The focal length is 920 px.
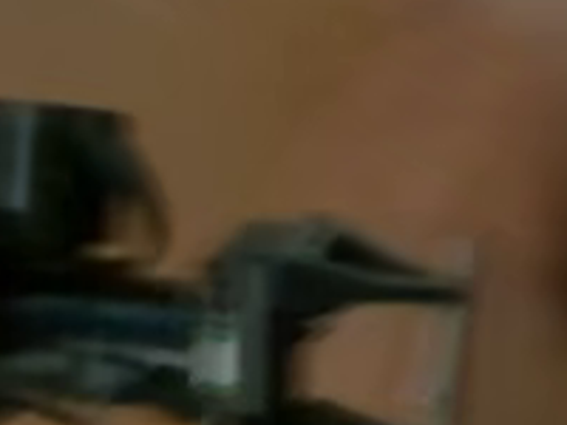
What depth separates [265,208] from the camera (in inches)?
38.62

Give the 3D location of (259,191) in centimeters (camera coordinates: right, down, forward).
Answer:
(-2.0, -2.3, 101.9)

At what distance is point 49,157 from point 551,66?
0.36 metres

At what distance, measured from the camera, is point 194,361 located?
37.9 centimetres

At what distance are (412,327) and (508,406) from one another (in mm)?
132

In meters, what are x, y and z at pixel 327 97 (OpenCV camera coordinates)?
(0.048, -0.118, 0.961)

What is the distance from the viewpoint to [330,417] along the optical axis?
1.409ft

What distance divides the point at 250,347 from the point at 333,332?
1.222ft

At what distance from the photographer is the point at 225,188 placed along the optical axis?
1.04 metres

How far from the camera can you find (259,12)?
1.04m

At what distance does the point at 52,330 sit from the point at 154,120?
63.5cm

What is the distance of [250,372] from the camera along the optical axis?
1.229 ft

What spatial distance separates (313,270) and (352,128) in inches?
20.44

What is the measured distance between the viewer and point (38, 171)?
0.40m

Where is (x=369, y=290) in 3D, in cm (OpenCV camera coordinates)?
(3.5, 3.1, 36.7)

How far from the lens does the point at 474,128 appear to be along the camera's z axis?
2.215ft

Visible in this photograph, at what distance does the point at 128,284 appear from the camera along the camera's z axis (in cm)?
40.4
